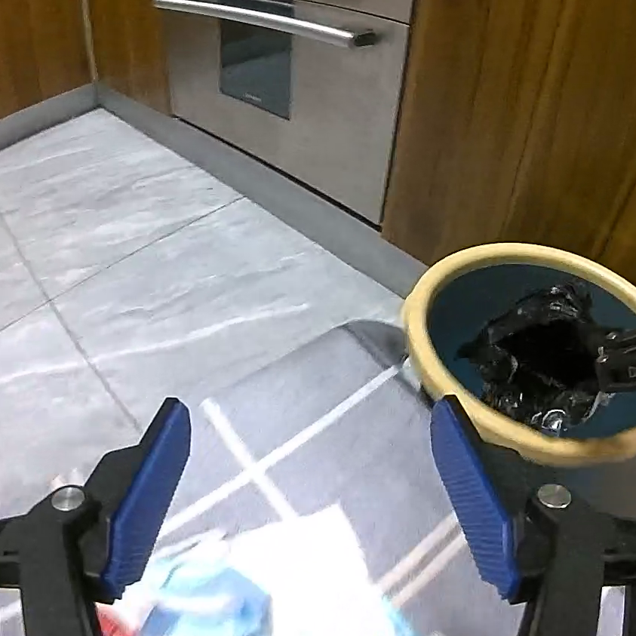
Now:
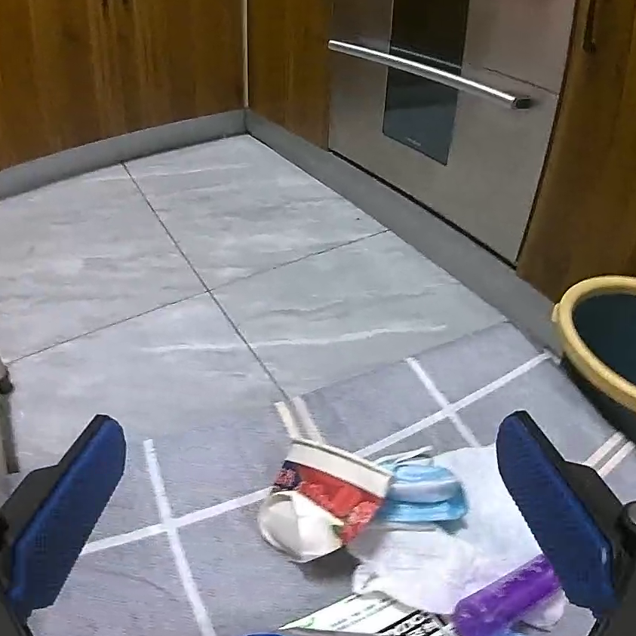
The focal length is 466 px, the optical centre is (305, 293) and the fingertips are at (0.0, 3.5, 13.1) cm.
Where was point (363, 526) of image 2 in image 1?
out of view
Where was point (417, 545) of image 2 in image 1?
out of view
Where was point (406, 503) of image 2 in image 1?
[184, 617]
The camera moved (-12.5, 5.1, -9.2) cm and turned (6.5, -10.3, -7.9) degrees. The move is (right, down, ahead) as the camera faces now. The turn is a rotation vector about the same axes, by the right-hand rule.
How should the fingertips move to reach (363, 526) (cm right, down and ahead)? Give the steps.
Match in image 1: out of view, so can't triangulate
Depth ≈ 25.5 cm
Right of the camera ≈ 3.5 cm
Down from the camera ≈ 14.1 cm
Offset = (right, down, depth) − fingertips = (3.5, 14.1, 25.5) − (0.0, 3.5, 13.1) = (3.5, 10.6, 12.4) cm
Between the fingers? no
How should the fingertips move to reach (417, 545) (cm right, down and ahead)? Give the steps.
Match in image 1: out of view, so can't triangulate
Depth ≈ 26.5 cm
Right of the camera ≈ 7.3 cm
Down from the camera ≈ 16.5 cm
Offset = (right, down, depth) − fingertips = (7.3, 16.5, 26.5) − (0.0, 3.5, 13.1) = (7.3, 13.0, 13.4) cm
Between the fingers? no
